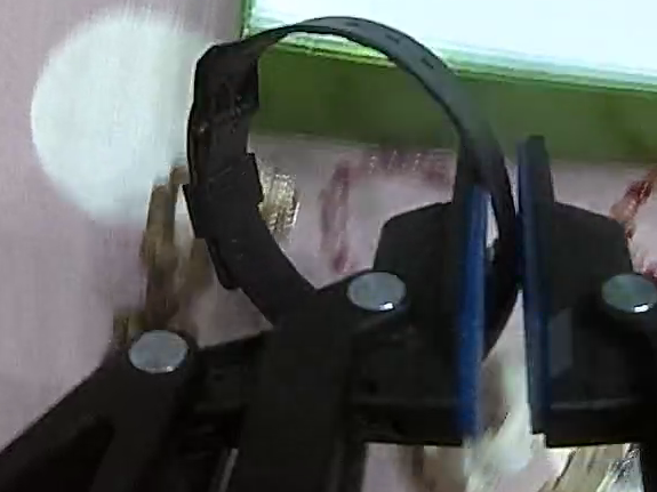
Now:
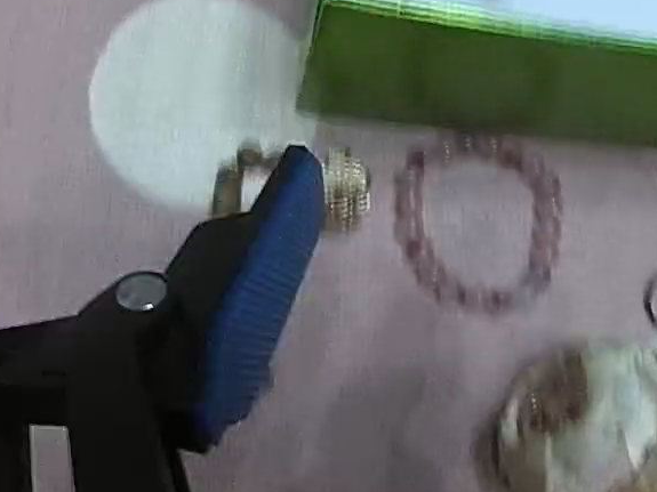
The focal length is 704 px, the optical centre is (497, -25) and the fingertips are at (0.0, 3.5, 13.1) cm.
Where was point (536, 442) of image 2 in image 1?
[455, 449]
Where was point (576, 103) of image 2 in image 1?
[499, 123]
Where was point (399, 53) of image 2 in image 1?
[323, 76]
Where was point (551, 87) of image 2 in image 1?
[473, 109]
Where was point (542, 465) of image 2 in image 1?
[461, 470]
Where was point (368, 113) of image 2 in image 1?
[296, 129]
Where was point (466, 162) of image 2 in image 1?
[390, 180]
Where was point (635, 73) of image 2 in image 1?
[556, 97]
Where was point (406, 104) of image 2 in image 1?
[332, 122]
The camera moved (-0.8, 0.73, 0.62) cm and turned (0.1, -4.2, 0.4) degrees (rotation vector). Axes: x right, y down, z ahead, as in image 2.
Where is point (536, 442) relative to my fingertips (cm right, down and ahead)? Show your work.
Match in image 1: (455, 449)
Lens distortion: too large to triangulate
Depth ≈ 15.0 cm
Right of the camera ≈ 1.0 cm
Down from the camera ≈ 11.9 cm
From the fingertips = (right, down, depth) - fingertips = (1.0, 11.9, 15.0) - (0.0, 3.5, 13.1) = (1.0, 8.4, 1.9) cm
Between the fingers? no
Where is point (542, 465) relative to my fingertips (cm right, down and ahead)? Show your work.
Match in image 1: (461, 470)
Lens distortion: too large to triangulate
Depth ≈ 14.4 cm
Right of the camera ≈ 1.1 cm
Down from the camera ≈ 12.2 cm
From the fingertips = (right, down, depth) - fingertips = (1.1, 12.2, 14.4) - (0.0, 3.5, 13.1) = (1.1, 8.7, 1.3) cm
Between the fingers? no
